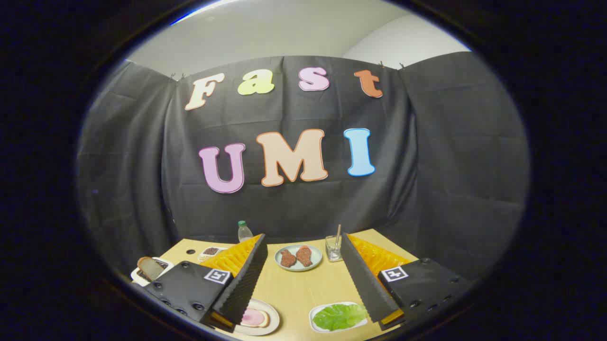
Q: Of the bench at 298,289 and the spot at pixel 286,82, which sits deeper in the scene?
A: The spot at pixel 286,82.
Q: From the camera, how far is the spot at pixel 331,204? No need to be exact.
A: 0.85 meters.
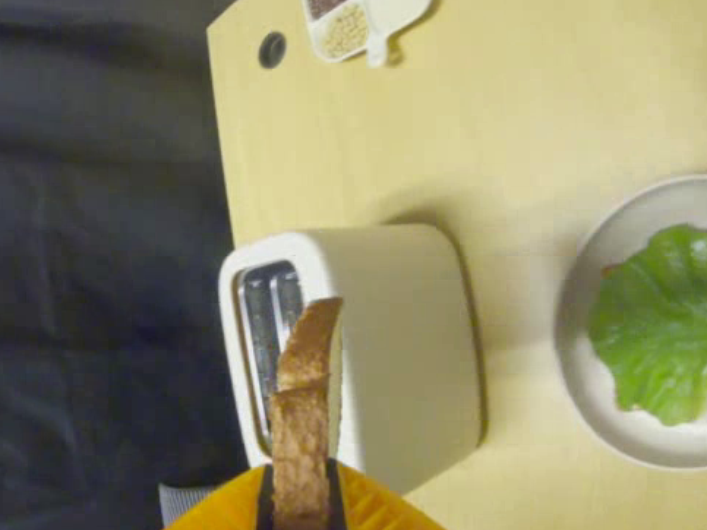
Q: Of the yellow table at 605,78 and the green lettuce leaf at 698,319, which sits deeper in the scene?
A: The yellow table.
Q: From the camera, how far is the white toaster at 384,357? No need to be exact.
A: 0.30 meters.
